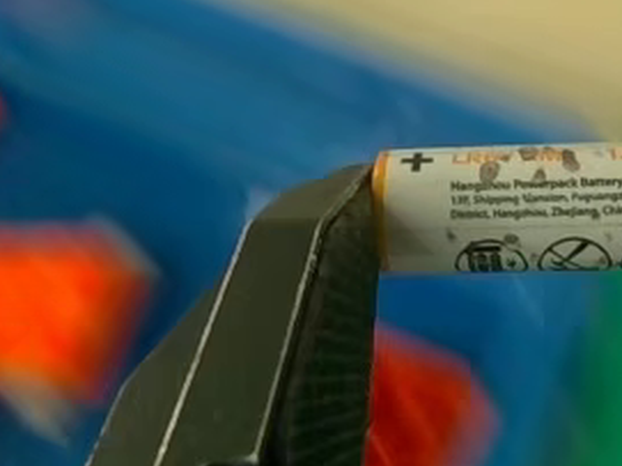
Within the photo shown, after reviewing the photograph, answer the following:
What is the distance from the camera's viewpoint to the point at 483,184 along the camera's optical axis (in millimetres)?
93

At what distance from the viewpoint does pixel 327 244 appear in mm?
78

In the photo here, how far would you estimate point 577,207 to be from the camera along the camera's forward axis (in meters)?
0.09

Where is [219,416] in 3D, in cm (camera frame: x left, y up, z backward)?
(0.6, -1.2, -6.4)

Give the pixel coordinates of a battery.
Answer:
[602,205]

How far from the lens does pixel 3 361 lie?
0.21 m

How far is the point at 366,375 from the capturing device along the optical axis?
0.277ft

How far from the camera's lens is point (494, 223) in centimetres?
9.4

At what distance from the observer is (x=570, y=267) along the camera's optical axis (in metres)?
0.09

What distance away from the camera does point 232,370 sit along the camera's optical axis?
6.7 cm

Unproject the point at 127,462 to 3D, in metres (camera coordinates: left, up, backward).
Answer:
(0.012, -0.015, -0.064)
